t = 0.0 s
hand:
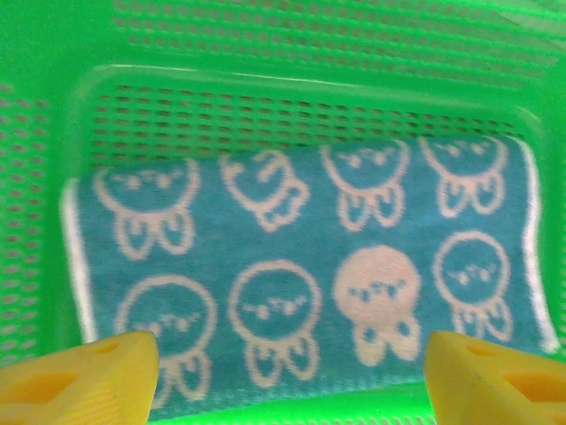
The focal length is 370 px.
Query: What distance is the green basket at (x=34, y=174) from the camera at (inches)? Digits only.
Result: 7.1
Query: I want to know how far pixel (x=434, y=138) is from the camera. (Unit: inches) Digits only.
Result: 8.6
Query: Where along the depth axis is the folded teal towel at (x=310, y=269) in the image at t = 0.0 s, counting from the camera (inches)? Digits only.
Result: 8.2
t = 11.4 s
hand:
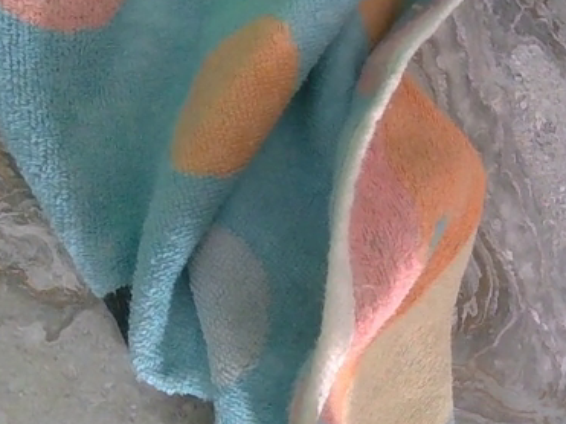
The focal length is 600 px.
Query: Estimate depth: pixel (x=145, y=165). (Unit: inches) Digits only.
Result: 6.8
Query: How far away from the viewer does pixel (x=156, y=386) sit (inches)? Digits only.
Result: 6.9
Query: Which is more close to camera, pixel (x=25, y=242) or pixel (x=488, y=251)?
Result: pixel (x=25, y=242)
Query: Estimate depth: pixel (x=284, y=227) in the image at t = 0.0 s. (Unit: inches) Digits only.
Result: 8.1
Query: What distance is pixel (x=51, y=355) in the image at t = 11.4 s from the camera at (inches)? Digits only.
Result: 6.8
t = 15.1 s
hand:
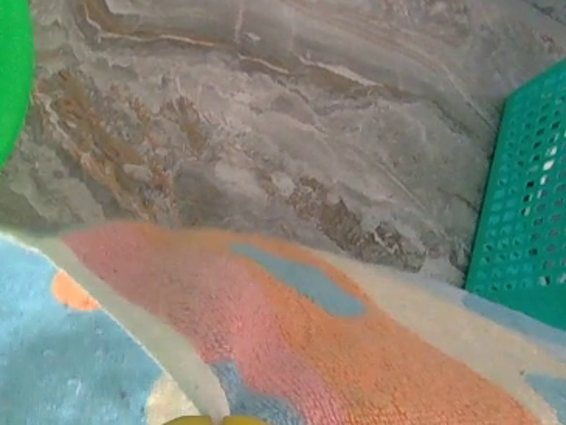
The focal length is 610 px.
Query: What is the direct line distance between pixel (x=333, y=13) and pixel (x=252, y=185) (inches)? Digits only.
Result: 5.4
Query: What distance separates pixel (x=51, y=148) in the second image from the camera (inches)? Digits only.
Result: 6.5
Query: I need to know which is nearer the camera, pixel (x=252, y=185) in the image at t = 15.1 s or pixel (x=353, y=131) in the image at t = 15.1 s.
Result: pixel (x=252, y=185) in the image at t = 15.1 s
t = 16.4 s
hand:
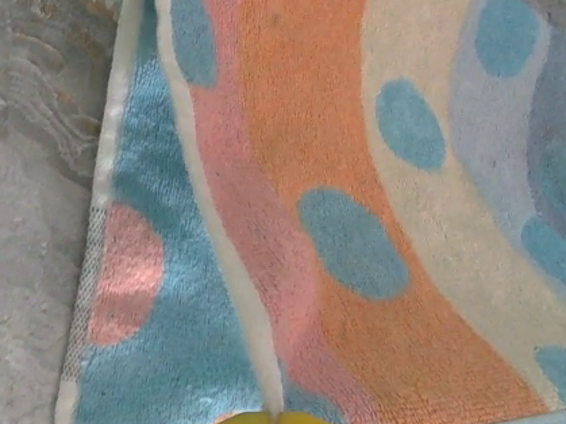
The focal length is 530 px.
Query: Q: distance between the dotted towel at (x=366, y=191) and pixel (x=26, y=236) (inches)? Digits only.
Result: 5.1
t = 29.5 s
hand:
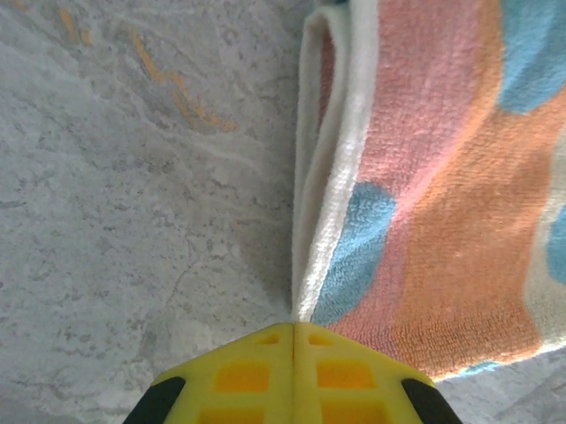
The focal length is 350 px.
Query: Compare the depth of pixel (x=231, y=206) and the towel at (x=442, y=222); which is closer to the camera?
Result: pixel (x=231, y=206)
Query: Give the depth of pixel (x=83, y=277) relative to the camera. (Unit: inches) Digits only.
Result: 3.4
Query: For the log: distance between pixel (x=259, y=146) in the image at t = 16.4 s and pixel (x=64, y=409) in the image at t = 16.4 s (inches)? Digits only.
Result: 4.4
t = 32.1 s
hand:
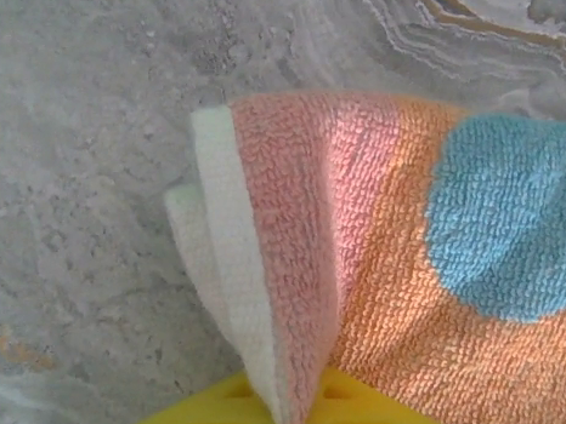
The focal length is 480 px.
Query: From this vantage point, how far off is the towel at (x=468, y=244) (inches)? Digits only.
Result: 3.4
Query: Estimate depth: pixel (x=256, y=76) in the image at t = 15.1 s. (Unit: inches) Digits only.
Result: 14.2
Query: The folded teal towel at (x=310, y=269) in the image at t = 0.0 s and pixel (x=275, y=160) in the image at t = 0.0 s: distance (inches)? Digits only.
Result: 2.5
